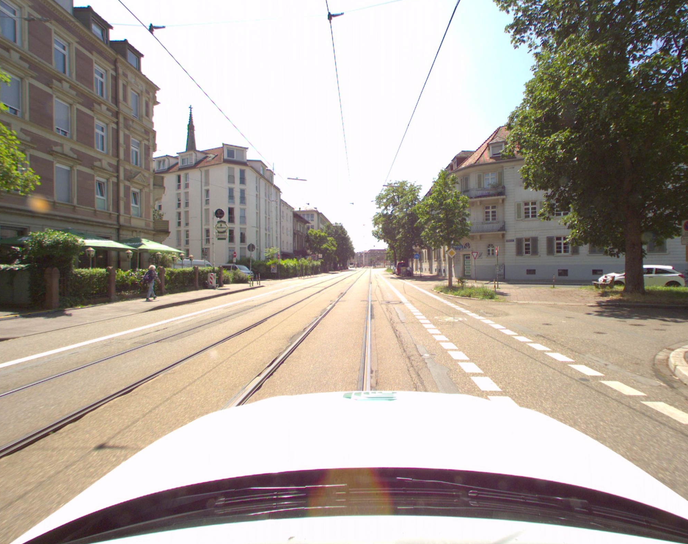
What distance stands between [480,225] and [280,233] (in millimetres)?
40335

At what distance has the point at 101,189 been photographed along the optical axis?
22777mm

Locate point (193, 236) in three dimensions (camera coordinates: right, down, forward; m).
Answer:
(-20.93, -5.02, 48.40)

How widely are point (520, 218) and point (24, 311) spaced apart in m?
33.1

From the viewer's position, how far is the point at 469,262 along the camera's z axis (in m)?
33.6

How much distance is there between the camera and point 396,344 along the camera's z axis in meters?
6.58

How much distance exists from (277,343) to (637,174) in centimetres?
1434

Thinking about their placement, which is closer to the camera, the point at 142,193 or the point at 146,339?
the point at 146,339

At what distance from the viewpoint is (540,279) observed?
92.8 feet

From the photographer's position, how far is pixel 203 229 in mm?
47584

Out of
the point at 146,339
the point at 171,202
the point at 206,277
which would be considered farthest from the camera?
the point at 171,202

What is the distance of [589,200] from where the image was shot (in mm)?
12174

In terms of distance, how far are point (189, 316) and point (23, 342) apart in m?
3.89

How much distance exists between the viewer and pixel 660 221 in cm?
1265

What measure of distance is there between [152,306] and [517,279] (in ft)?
90.9

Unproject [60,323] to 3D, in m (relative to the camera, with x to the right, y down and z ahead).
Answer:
(-8.51, 1.53, 10.71)

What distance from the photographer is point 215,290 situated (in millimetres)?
22378

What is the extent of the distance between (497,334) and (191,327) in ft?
25.7

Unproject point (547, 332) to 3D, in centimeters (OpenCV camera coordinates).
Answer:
(476, 140, 749)

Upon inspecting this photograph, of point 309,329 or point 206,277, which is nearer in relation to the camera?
point 309,329

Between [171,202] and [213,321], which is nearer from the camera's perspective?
[213,321]

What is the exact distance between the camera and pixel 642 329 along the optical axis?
293 inches

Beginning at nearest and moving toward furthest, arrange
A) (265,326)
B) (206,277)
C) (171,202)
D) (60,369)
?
(60,369) → (265,326) → (206,277) → (171,202)
